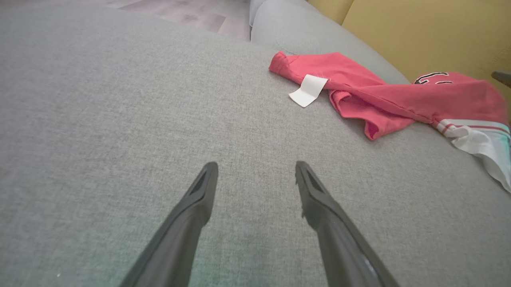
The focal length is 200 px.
Width across the white tag, please. [meters]
About 0.025 metres across.
